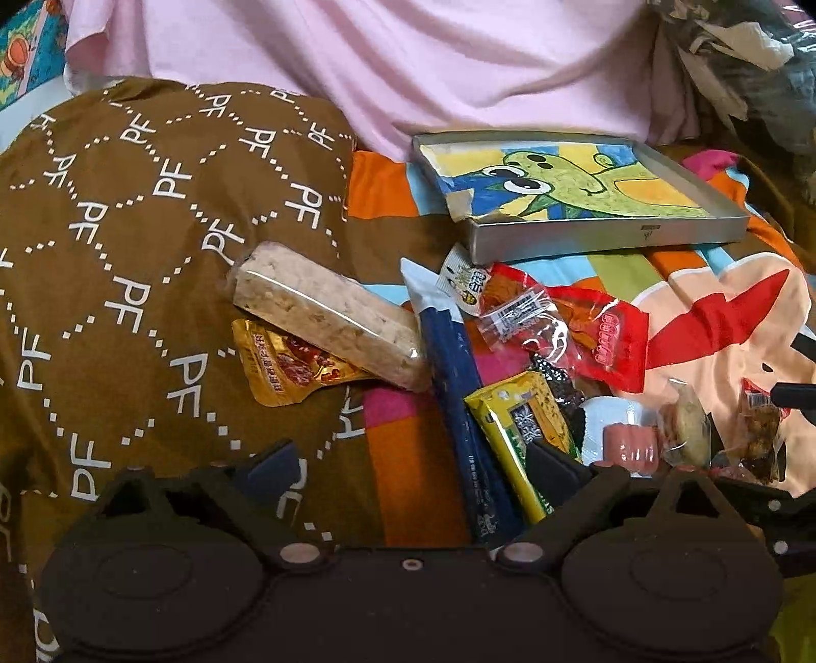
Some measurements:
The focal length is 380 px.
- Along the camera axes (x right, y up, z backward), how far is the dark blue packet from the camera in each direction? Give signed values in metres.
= 0.023, -0.025, -0.186
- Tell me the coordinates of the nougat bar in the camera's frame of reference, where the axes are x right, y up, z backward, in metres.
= -0.042, 0.017, -0.197
